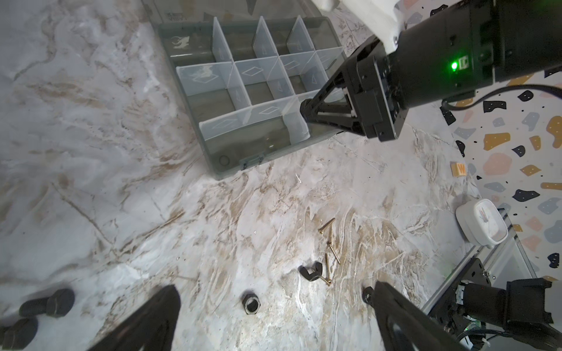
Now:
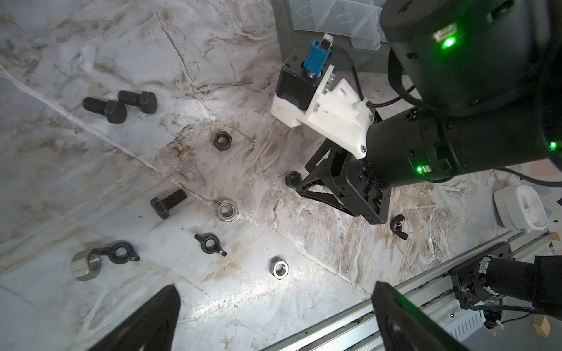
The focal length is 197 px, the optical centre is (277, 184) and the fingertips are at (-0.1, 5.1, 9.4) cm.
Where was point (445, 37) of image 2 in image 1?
out of view
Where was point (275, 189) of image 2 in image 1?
[234, 322]
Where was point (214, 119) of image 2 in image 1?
[148, 276]
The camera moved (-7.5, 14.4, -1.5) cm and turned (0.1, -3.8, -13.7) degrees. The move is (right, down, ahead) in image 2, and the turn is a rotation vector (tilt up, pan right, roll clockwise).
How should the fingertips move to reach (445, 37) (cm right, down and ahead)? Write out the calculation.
Same point in image 1: out of view, so can't triangulate
Depth ≈ 8.0 cm
Right of the camera ≈ 6.8 cm
Down from the camera ≈ -5.6 cm
From the fingertips = (right, down, depth) − fingertips = (6.8, -5.6, 8.0) − (-0.1, 5.1, 9.4) = (6.9, -10.7, -1.4) cm
Would the fingertips close on that exact spot? no
